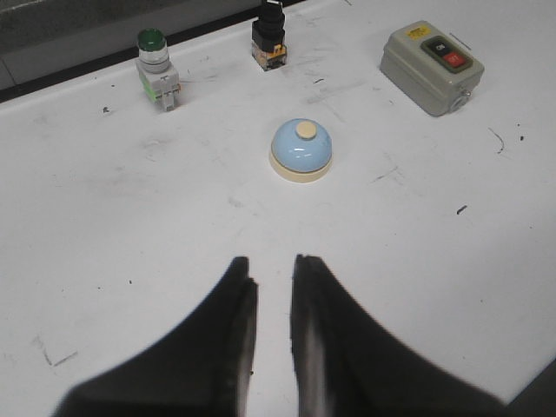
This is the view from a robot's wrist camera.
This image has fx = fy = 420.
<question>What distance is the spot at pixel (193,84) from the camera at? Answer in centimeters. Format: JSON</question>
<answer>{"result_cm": 47.6}</answer>
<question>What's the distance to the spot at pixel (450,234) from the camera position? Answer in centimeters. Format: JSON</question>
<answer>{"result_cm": 39.6}</answer>
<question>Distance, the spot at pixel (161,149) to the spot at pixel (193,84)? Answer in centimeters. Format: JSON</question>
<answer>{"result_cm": 9.6}</answer>
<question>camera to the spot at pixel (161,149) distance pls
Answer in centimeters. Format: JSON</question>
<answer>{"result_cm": 42.4}</answer>
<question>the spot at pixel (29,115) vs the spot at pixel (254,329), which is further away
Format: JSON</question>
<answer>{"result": "spot at pixel (29,115)"}</answer>
